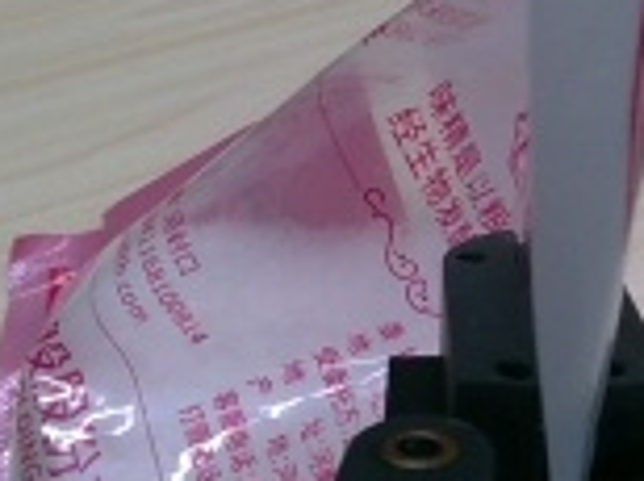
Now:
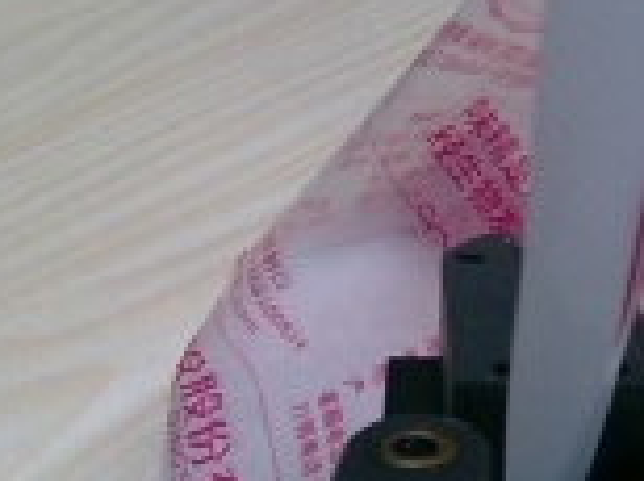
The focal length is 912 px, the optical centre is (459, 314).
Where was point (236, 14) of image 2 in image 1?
out of view
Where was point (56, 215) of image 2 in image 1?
out of view
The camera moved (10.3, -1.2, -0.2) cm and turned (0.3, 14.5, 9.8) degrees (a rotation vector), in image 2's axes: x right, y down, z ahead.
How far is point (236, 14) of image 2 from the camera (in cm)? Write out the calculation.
Match in image 1: out of view, so can't triangulate
Depth by eye: about 31.5 cm
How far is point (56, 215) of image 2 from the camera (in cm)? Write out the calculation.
Match in image 1: out of view, so can't triangulate
Depth by eye: about 24.7 cm
